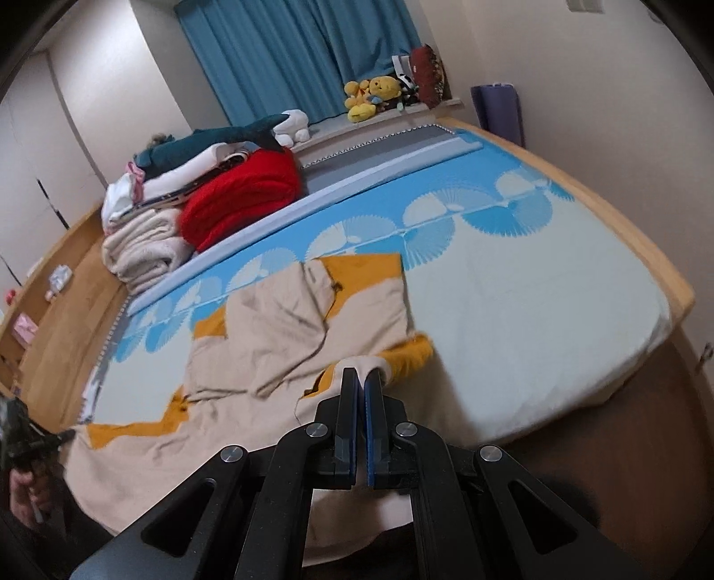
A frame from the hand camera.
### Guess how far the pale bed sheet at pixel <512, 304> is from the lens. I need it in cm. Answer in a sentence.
The pale bed sheet at pixel <512, 304> sits 45.4 centimetres from the camera.

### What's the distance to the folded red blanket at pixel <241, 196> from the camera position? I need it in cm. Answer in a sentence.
The folded red blanket at pixel <241, 196> sits 98.3 centimetres from the camera.

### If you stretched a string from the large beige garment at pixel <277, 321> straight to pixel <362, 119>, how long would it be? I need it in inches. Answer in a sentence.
The vector from the large beige garment at pixel <277, 321> to pixel <362, 119> has a length of 49.7 inches.

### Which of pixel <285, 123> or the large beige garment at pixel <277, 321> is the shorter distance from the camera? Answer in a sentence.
Between pixel <285, 123> and the large beige garment at pixel <277, 321>, the one more in the foreground is the large beige garment at pixel <277, 321>.

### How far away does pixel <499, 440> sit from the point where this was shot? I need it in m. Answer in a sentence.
The distance between the lens and pixel <499, 440> is 0.325 metres.

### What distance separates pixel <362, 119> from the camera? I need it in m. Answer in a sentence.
In camera coordinates, pixel <362, 119> has a depth of 1.250 metres.

